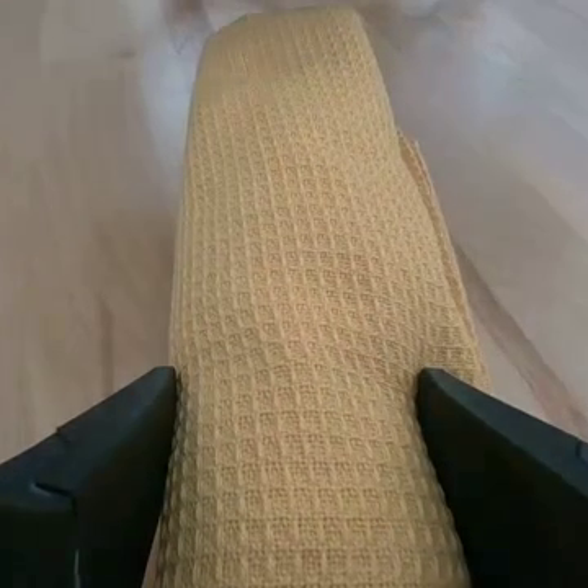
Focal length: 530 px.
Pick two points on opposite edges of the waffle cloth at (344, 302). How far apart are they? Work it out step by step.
Physical size ≈ 6.7 cm
Edges: (175, 293), (465, 309)
Size in the image = √((465 - 175)² + (309 - 293)²) = 290 px
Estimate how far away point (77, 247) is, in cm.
16.1
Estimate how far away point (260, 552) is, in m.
0.08
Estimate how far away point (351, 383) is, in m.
0.10
